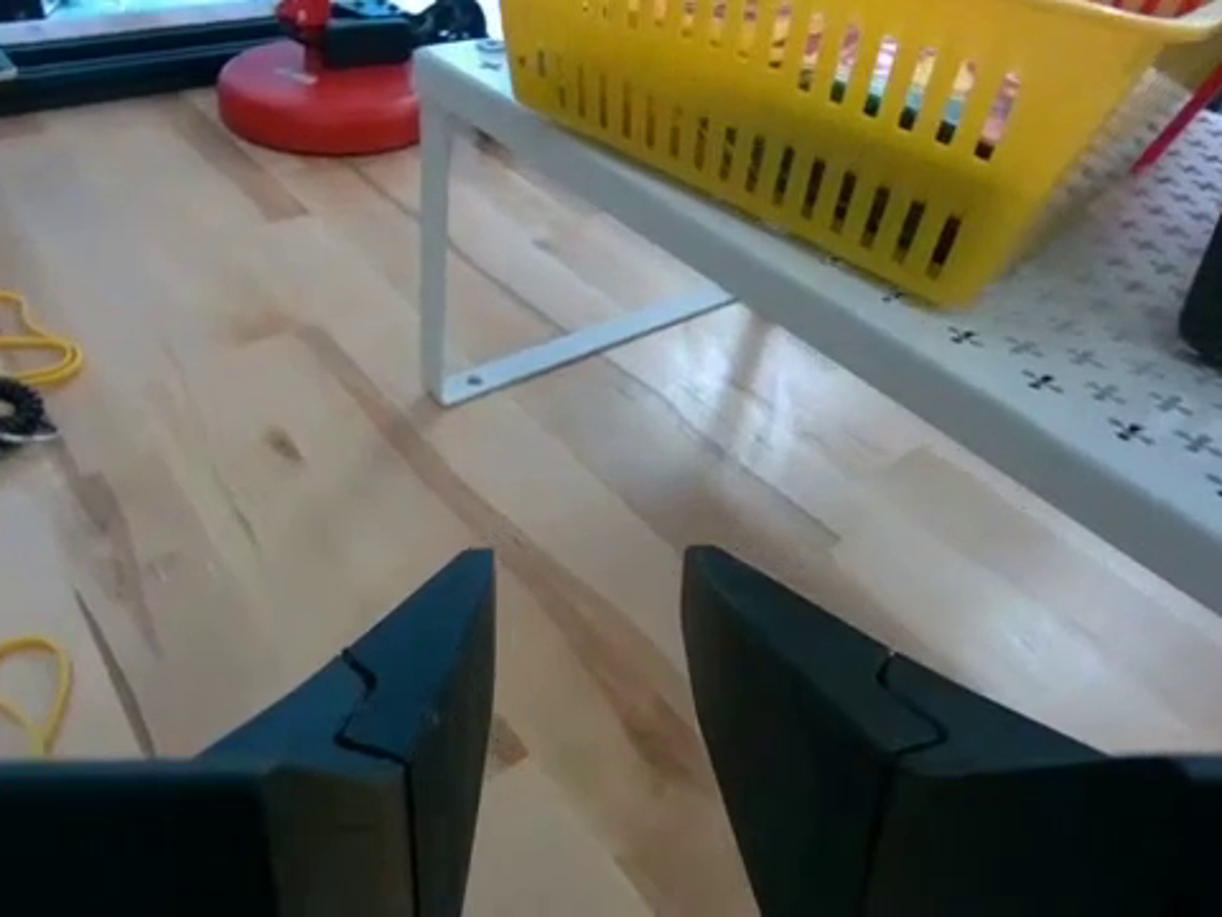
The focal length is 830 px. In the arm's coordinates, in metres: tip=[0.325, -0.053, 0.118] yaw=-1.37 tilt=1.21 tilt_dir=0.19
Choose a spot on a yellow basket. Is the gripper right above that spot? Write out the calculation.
Yellow basket: at (731, 90)
Going straight down, the gripper lands: below the image
Error right in the image ~ 0.033 m
Error up in the image ~ 0.115 m
Image right, in the arm's axes = (cos(yaw), sin(yaw)) = (cos(-1.37), sin(-1.37)) = (0.199, -0.980)
Image up, in the arm's axes = (-sin(yaw), cos(yaw)) = (0.980, 0.199)
Move = error right * image right + error up * image up = 0.033 * (0.199, -0.980) + 0.115 * (0.980, 0.199) = (0.119, -0.009) m
Target = tip + move = (0.325, -0.053) + (0.119, -0.009) = (0.444, -0.062) m
Length of the move = sqrt(0.119**2 + (-0.009)**2) = 0.119 m
Lined up (within 0.02 m)? 0.119 >= 0.02, so no
